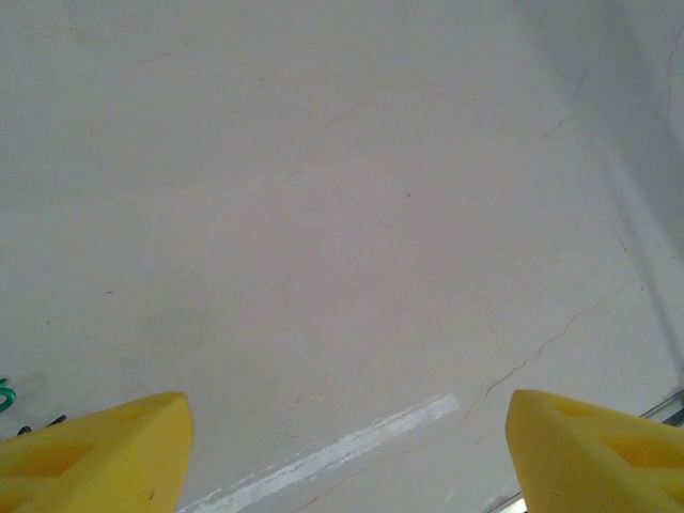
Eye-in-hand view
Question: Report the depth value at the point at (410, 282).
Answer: 253 millimeters

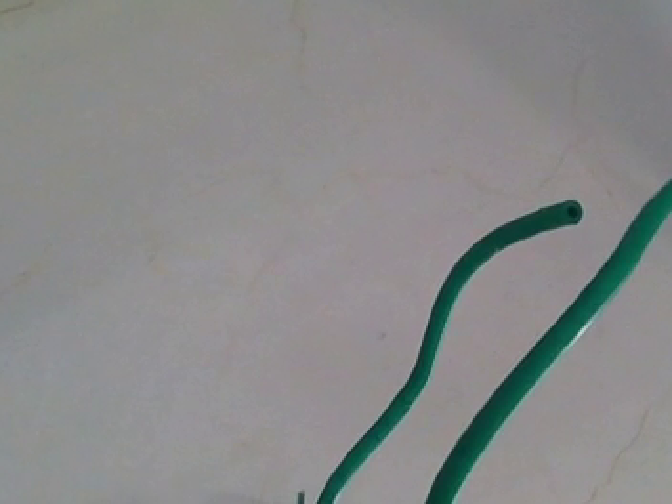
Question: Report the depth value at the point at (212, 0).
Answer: 391 millimeters

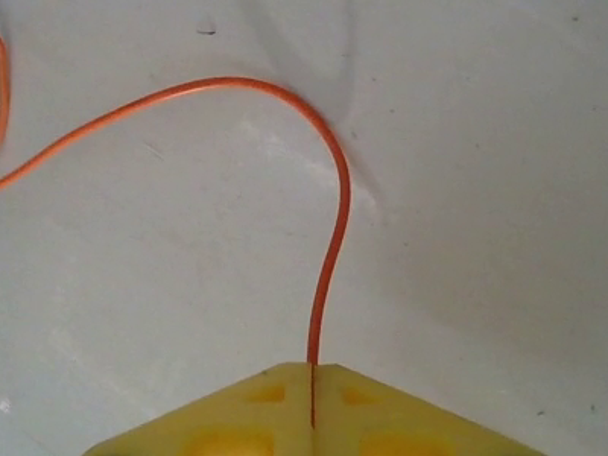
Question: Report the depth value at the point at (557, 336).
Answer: 97 millimeters

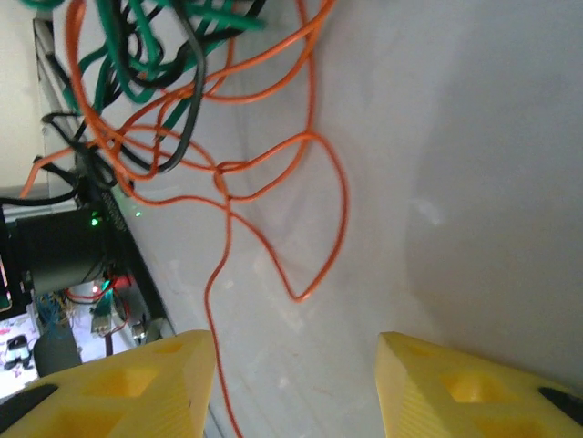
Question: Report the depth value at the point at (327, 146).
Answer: 101 millimeters

